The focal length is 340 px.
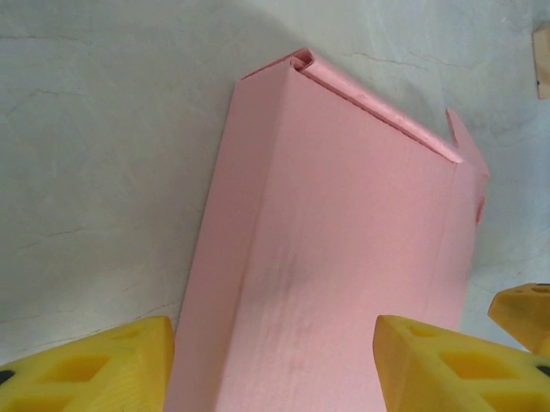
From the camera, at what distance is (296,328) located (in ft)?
0.349

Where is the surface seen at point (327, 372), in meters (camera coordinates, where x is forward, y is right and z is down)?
(0.117, 0.020, 0.058)

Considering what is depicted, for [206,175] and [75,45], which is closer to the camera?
[75,45]

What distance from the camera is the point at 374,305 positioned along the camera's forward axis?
0.425 ft

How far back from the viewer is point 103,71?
104mm

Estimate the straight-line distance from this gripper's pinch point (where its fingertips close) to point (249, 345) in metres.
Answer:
0.009

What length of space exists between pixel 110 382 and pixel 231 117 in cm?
8.9

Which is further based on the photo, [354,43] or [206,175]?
[354,43]

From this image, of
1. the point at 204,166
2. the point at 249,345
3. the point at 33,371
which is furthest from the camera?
the point at 204,166

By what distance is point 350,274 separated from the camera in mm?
119

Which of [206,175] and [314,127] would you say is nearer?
[314,127]

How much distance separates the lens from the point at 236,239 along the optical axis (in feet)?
0.327

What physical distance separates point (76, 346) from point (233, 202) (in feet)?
0.181

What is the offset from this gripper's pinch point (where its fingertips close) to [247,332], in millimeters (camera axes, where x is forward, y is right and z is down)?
(3, -7, 1)

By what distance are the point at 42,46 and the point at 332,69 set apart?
84 millimetres

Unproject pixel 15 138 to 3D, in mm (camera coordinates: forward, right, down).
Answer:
(93, -71, -19)

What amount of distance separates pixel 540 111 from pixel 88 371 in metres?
0.394

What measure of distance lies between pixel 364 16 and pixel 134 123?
127 millimetres

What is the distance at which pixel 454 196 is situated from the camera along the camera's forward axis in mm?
157

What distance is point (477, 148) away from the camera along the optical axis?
0.810 feet

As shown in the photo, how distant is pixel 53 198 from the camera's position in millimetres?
99

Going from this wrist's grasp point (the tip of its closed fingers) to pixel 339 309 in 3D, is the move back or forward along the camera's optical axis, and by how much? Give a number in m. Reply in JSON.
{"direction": "forward", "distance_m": 0.025}

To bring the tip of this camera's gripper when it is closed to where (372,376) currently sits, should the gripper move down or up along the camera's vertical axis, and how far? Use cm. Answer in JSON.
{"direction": "down", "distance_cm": 3.3}

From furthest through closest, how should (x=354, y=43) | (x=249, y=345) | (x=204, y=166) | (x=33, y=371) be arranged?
(x=354, y=43) > (x=204, y=166) > (x=249, y=345) > (x=33, y=371)

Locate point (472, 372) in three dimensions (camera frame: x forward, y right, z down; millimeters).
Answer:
(71, 43, 35)

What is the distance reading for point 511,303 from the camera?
0.185 meters

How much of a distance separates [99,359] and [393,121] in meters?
0.116
